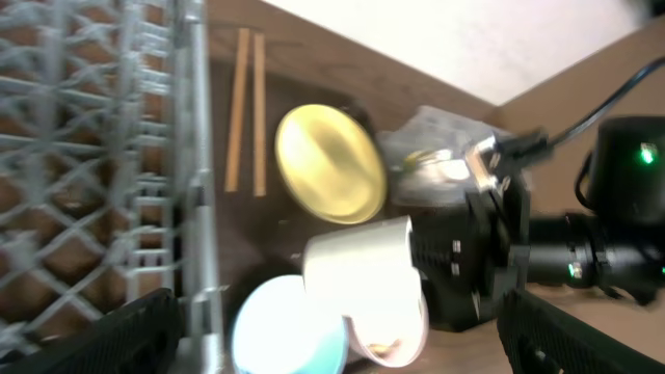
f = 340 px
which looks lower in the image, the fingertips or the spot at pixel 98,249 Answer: the fingertips
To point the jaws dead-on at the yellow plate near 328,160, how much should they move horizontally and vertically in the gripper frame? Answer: left by 0.010 metres, then down by 0.112 metres
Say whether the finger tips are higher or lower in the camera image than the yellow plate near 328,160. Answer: lower
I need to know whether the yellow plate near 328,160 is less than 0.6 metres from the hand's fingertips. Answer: yep
